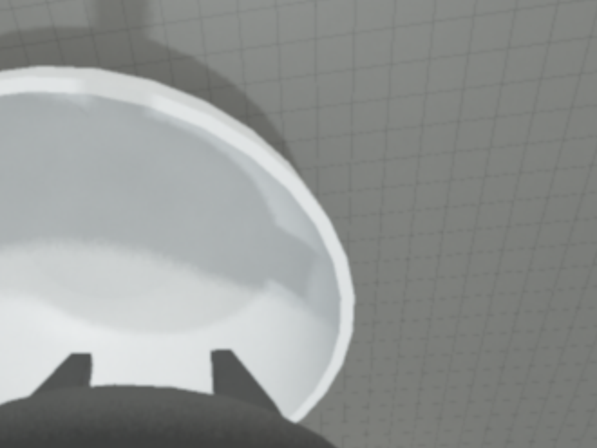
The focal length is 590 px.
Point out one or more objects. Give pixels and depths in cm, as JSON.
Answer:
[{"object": "bowl", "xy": [73, 246], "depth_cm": 19.2}]

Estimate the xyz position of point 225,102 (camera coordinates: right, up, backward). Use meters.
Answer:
(-0.022, 0.036, -0.175)

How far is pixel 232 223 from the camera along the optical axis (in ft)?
0.62

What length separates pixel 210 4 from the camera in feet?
0.52

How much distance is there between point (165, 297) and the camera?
0.21 meters

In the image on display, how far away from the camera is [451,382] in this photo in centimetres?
25.9

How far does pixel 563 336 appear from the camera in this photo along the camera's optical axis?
0.816 feet

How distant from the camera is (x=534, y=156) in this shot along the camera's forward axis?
20.0 centimetres

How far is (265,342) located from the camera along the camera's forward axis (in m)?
0.20

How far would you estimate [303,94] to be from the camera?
17.7 cm
